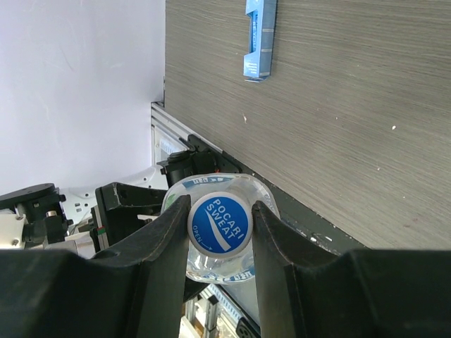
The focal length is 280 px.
Question: How much space is there between your fingertips and the small blue box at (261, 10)? Use a full sentence.
Answer: The distance separating the small blue box from the fingertips is 0.387 m.

Question: How much space is there between your fingertips and the bottle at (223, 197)? Use a full sentence.
Answer: The distance separating the bottle from the fingertips is 0.027 m.

Question: How much space is there between your fingertips and the blue label at (220, 225)? Use a full sentence.
Answer: The distance separating the blue label at (220, 225) from the fingertips is 0.029 m.

